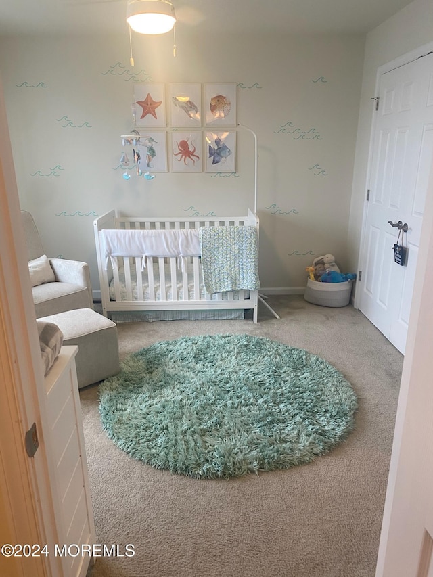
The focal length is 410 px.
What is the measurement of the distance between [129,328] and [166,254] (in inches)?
27.2

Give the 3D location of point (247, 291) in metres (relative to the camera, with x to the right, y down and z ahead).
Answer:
(0.27, 0.02, 3.53)

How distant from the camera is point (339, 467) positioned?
1.87m

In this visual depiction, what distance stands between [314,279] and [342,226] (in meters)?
0.61

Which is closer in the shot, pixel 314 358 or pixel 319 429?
pixel 319 429

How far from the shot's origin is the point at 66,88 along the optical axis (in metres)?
3.63

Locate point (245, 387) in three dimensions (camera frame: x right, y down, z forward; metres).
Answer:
(0.17, 0.58, 2.44)

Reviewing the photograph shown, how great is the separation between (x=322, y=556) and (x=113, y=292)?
2.55 meters

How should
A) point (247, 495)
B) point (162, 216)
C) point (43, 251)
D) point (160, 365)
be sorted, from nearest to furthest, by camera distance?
point (247, 495), point (160, 365), point (43, 251), point (162, 216)

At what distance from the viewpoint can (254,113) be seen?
3750 mm

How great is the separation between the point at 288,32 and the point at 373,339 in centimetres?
261

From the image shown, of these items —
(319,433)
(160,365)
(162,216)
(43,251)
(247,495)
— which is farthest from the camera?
(162,216)

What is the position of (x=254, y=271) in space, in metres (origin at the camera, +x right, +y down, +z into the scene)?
(0.30, -0.13, 3.30)

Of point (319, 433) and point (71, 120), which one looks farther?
point (71, 120)

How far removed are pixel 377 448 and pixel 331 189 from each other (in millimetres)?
2619

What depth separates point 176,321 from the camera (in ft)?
11.6

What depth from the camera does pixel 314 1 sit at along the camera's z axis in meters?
2.74

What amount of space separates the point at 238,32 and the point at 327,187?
60.4 inches

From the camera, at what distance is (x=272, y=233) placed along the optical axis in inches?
160

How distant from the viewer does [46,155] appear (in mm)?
3777

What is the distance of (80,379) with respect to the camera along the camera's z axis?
2451 mm

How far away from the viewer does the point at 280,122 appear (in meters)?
3.78

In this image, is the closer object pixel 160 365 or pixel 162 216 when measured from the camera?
pixel 160 365
